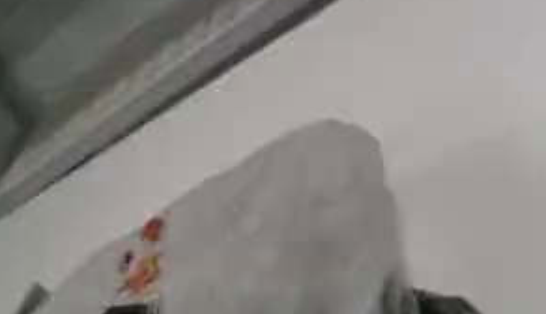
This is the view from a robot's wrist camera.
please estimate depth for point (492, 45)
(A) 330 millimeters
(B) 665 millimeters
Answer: A
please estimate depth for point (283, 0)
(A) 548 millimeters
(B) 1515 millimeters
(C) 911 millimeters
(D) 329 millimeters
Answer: C
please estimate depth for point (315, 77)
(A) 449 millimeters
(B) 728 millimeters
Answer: A
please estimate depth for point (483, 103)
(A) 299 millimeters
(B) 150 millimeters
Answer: A
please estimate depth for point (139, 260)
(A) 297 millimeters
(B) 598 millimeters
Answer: A
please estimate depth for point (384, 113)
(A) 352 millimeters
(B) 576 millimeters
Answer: A
